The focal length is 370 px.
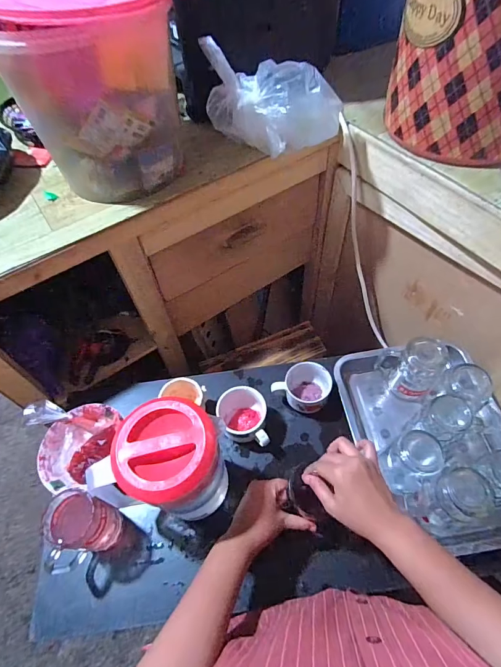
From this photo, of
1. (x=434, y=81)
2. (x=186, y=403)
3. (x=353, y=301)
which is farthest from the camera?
(x=353, y=301)

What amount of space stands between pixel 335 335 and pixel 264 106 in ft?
2.264

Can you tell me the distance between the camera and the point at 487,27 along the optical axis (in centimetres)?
47.3

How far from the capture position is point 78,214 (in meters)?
0.610

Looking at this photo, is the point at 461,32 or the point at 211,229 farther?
the point at 211,229

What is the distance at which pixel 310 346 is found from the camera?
3.024 ft

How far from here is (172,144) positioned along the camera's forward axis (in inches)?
23.59

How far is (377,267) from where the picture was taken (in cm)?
86.4

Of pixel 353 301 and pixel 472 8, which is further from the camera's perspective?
pixel 353 301

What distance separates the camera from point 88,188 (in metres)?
0.597

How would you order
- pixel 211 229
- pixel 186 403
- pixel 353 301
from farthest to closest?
1. pixel 353 301
2. pixel 211 229
3. pixel 186 403

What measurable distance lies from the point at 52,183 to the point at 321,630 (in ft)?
2.455

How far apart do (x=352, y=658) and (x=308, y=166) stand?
0.751 metres

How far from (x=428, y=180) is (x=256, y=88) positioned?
0.319 m

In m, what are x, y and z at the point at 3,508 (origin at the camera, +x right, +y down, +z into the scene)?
(-0.906, 0.644, 1.368)

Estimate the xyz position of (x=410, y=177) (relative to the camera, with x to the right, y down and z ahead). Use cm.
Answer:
(28.2, -27.5, 65.7)

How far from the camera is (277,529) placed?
51.6 cm

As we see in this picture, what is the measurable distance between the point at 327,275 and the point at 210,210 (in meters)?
0.454

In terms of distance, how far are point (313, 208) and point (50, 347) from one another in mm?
666

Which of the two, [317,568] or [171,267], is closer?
[317,568]

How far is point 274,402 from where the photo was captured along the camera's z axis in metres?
0.701

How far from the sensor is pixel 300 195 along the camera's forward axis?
0.807m

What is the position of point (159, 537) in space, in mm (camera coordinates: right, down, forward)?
(-147, 331, 603)
